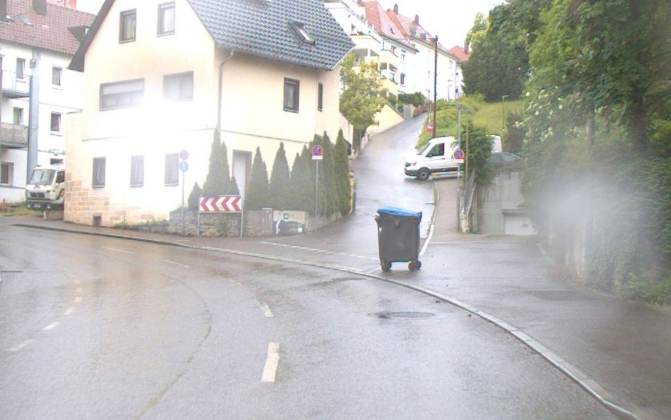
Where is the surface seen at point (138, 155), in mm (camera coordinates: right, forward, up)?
(-8274, 47803, 2195)

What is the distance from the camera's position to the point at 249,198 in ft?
140

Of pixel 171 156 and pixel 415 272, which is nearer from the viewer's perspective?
pixel 415 272

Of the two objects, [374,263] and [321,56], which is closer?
[374,263]

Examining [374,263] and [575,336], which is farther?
[374,263]

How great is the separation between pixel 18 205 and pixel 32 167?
338 cm

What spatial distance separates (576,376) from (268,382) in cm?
293

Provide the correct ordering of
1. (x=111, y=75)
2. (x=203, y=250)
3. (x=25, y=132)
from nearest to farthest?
(x=203, y=250), (x=111, y=75), (x=25, y=132)

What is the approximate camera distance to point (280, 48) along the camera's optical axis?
47005 mm

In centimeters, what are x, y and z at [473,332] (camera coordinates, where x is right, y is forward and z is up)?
(177, 1427, -150)

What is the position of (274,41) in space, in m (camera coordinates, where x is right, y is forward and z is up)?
(-2.55, 47.25, 6.74)

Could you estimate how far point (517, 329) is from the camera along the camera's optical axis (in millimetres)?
14500

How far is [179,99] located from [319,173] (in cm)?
714

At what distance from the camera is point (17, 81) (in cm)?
6114

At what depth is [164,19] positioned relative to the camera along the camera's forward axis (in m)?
47.3

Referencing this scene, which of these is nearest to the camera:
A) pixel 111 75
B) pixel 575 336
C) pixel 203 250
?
pixel 575 336

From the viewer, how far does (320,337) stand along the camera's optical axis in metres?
14.0

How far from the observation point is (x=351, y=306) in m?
17.9

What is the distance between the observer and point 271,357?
12082 mm

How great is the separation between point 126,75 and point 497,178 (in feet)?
72.5

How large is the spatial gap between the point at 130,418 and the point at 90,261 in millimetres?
22163

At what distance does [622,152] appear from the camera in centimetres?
1980

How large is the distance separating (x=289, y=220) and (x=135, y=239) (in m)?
5.71
